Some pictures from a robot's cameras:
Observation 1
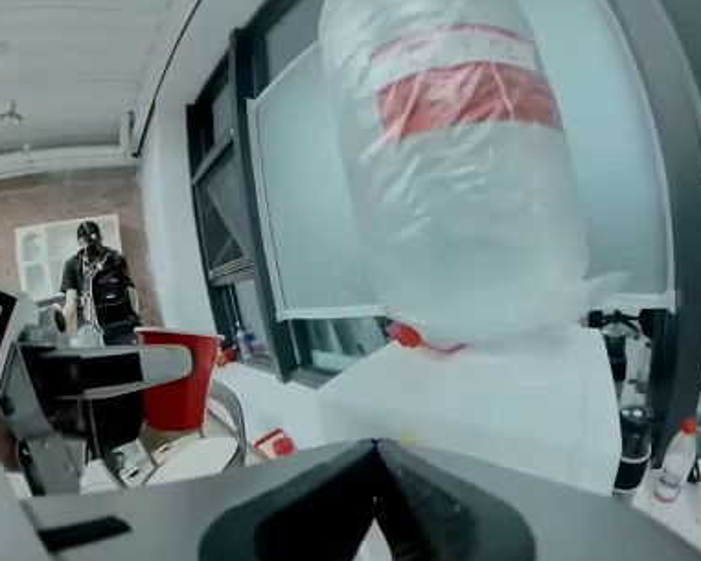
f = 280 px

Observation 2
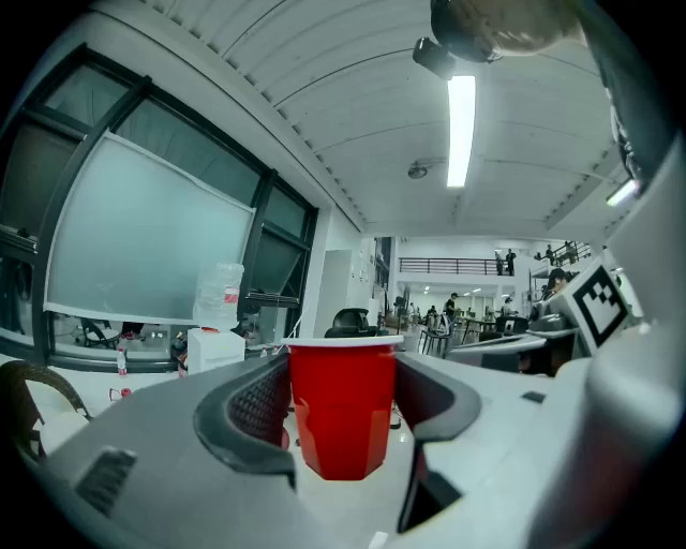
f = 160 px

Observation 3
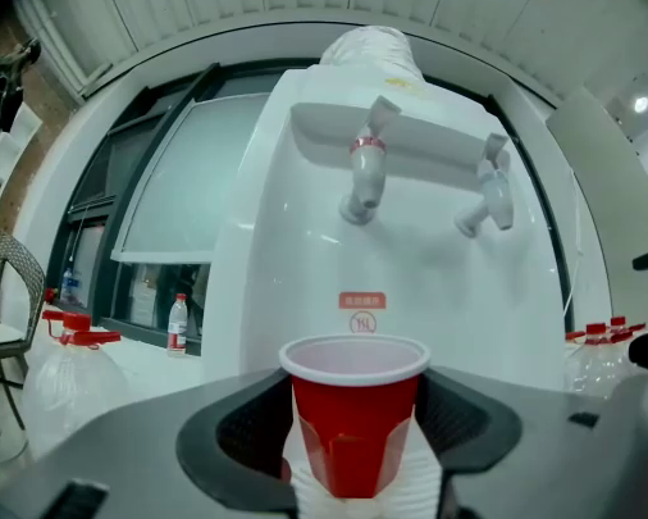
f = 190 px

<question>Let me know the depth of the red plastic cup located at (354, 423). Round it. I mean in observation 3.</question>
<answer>8 cm</answer>
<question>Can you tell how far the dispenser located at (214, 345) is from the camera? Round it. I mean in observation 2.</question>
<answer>75 cm</answer>
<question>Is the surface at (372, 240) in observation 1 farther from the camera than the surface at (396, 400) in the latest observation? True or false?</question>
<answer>True</answer>
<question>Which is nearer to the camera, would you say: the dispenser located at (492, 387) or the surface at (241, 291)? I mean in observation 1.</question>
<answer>The dispenser located at (492, 387)</answer>
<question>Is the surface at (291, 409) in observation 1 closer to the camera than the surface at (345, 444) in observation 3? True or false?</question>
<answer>False</answer>
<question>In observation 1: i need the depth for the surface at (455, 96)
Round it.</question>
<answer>19 cm</answer>
